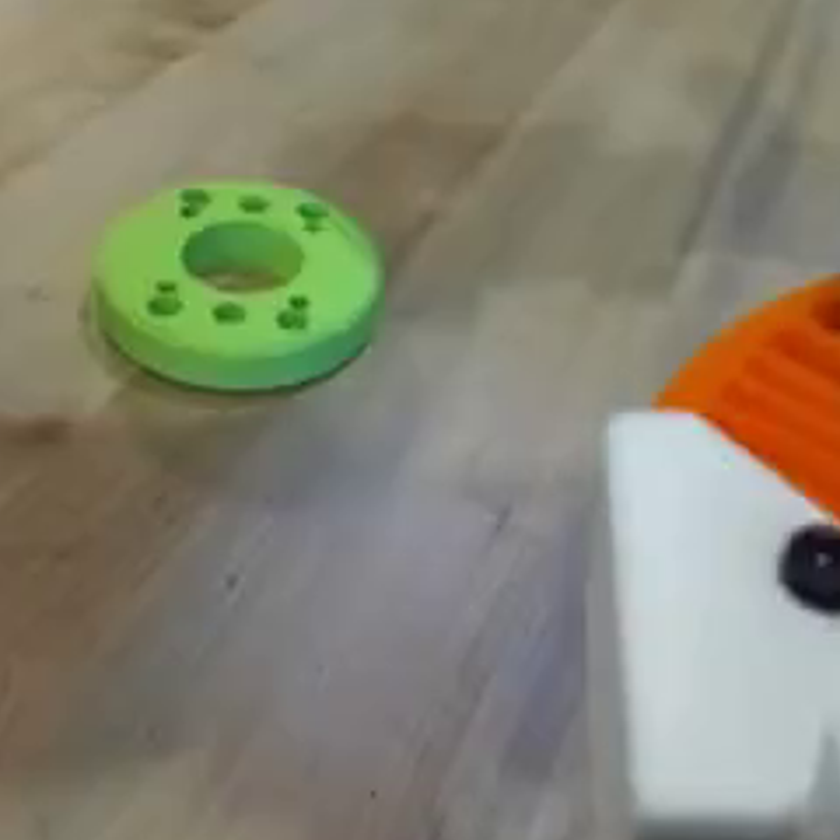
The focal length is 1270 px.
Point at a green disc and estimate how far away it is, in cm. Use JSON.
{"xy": [239, 271], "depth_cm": 42.4}
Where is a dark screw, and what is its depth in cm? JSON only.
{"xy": [827, 579], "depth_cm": 10.9}
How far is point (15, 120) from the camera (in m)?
0.476
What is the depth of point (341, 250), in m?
0.417
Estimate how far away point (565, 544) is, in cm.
36.1
